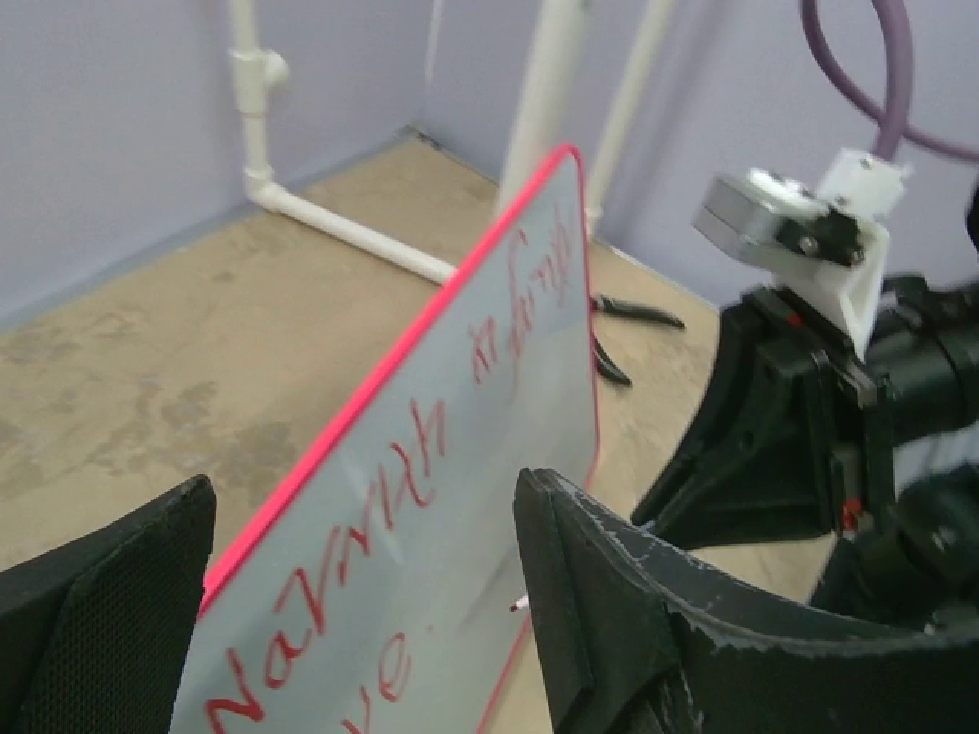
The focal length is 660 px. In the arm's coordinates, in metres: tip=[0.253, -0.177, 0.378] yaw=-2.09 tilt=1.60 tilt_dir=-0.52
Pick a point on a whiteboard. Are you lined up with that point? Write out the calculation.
Whiteboard: pixel (358, 635)
Where the gripper would land if lowered vertically: (346, 706)
Gap right in the image ≈ 0.004 m
Gap up in the image ≈ 0.024 m
Image right, in the arm's axes = (cos(yaw), sin(yaw)) = (cos(-2.09), sin(-2.09)) = (-0.496, -0.868)
Image up, in the arm's axes = (-sin(yaw), cos(yaw)) = (0.868, -0.496)
Move = gap right × image right + gap up × image up = 0.004 × (-0.496, -0.868) + 0.024 × (0.868, -0.496) = (0.019, -0.015) m
New position = tip + move = (0.253, -0.177) + (0.019, -0.015) = (0.272, -0.192) m
Length of the move = √(0.019² + (-0.015)²) = 0.024 m
Lined up (within 0.02 m)? 0.024 ≥ 0.02, so no
